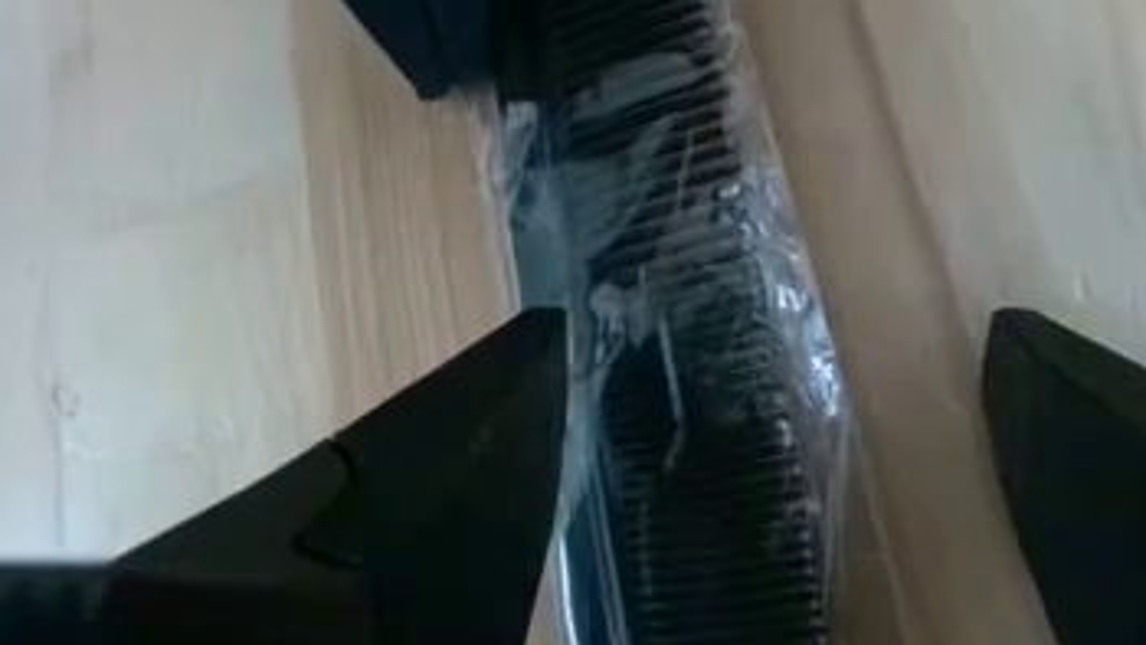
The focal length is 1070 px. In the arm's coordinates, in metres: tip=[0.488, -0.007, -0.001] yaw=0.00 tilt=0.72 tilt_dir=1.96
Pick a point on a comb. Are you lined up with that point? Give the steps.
Comb: at (663, 332)
Spot straight below the gripper: (793, 358)
Gap right in the image ≈ -0.015 m
Gap up in the image ≈ 0.004 m
Image right, in the arm's axes = (cos(yaw), sin(yaw)) = (cos(0.00), sin(0.00)) = (1.000, 0.000)
Image up, in the arm's axes = (-sin(yaw), cos(yaw)) = (0.000, 1.000)
Move = gap right × image right + gap up × image up = -0.015 × (1.000, 0.000) + 0.004 × (0.000, 1.000) = (-0.015, 0.004) m
Goal = tip + move = (0.488, -0.007) + (-0.015, 0.004) = (0.473, -0.003) m
Distance to move = √((-0.015)² + 0.004²) = 0.016 m
Lined up (within 0.02 m)? 0.016 < 0.02, so yes
